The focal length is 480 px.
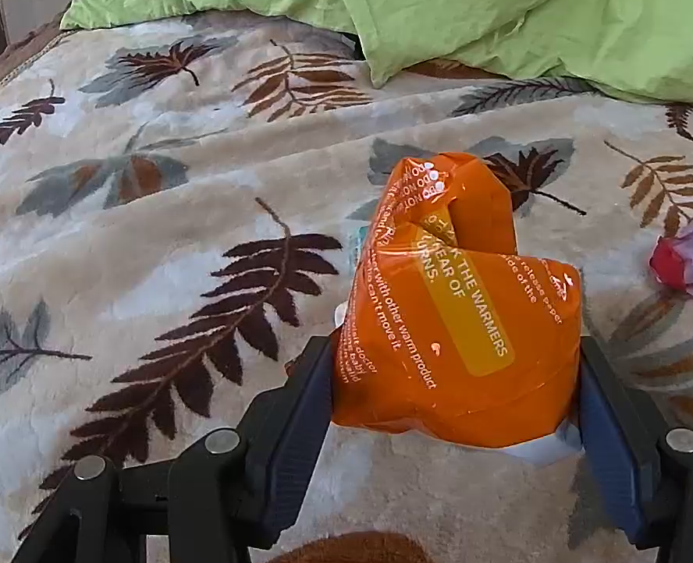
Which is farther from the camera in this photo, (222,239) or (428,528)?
(222,239)

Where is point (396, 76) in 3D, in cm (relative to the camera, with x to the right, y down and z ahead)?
(4.2, -19.0, 41.7)

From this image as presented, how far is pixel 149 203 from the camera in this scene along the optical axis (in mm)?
269

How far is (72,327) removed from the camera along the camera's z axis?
0.723 feet

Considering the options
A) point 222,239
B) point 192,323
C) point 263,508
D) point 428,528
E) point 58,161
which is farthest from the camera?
point 58,161

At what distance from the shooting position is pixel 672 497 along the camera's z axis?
0.058 m

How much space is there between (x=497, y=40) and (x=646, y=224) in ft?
0.842

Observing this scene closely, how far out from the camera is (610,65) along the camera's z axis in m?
0.415

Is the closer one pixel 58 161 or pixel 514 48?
pixel 58 161

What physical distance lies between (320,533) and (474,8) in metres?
0.435

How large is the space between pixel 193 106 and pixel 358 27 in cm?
16.0

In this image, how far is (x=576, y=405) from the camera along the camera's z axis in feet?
0.323

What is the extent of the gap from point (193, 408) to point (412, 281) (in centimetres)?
14.4

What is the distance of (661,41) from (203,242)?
0.494 meters

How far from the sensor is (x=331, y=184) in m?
0.299

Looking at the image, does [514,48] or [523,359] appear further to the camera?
[514,48]

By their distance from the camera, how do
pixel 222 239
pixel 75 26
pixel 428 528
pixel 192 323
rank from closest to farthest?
pixel 428 528 → pixel 192 323 → pixel 222 239 → pixel 75 26

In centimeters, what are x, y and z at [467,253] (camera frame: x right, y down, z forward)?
(2.3, -0.5, 9.0)

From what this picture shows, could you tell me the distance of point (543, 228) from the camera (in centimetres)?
28.0

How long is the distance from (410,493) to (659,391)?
5.24 inches

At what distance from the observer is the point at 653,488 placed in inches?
2.36

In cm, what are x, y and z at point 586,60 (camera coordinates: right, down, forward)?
(24.7, -23.4, 42.2)

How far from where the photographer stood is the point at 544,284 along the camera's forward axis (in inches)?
3.67
